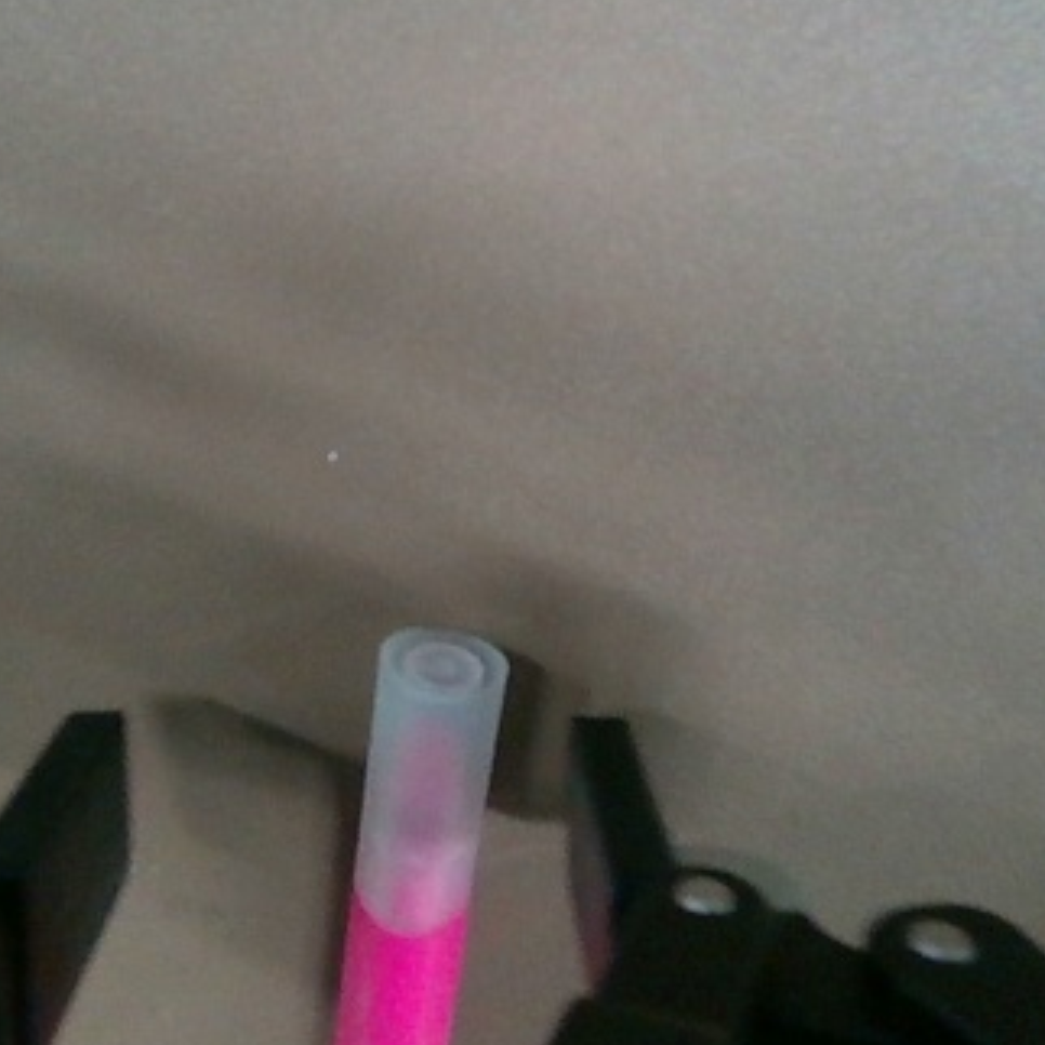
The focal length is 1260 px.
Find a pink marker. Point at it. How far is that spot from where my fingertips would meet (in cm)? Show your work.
Where the fingertips would meet: pixel (346, 830), depth ≈ 16.4 cm
Pink marker: pixel (439, 679), depth ≈ 15.0 cm
Forward = object depth − fingertip depth = 15.0 − 16.4 = -1.4 cm
Right of the fingertips ≈ 1.2 cm
Down from the fingertips ≈ -2.3 cm
Distance = √(forward² + right² + down²) = √((-1.4)² + 1.2² + (-2.3)²) = 2.9 cm
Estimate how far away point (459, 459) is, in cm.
14.9
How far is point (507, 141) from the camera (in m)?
0.136
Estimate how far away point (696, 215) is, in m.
0.136
